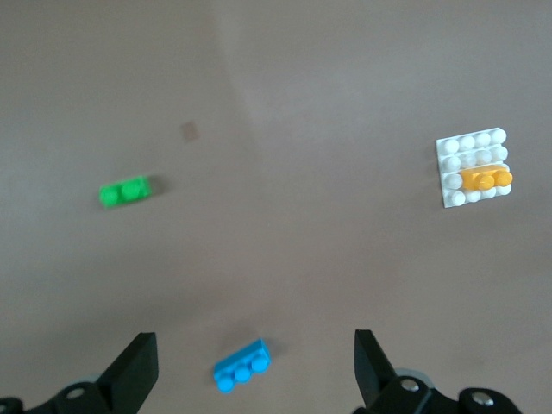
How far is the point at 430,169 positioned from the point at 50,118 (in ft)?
2.10

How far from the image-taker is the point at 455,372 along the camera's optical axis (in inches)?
26.42

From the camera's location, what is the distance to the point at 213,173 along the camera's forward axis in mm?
553

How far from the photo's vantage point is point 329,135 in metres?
0.57

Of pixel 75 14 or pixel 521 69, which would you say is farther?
pixel 521 69

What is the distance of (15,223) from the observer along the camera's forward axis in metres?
0.52

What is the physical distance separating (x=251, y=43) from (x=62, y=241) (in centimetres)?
44.0

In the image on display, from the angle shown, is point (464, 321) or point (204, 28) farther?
point (464, 321)

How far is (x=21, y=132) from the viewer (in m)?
0.51

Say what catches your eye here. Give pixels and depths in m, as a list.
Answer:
- green brick (122,191): 0.491 m
- yellow block (486,179): 0.559 m
- blue brick (242,366): 0.556 m

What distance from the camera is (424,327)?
2.125 feet

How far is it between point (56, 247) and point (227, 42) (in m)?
0.43

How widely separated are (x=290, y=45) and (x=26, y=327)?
0.63 metres

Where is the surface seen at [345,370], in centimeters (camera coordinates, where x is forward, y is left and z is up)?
(63.6, -12.8, -30.5)

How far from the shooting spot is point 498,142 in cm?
59.9

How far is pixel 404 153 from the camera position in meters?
0.60

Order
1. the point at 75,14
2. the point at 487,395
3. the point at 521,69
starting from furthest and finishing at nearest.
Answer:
the point at 521,69, the point at 75,14, the point at 487,395

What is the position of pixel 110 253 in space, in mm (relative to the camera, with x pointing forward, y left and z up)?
(546, 276, -70)
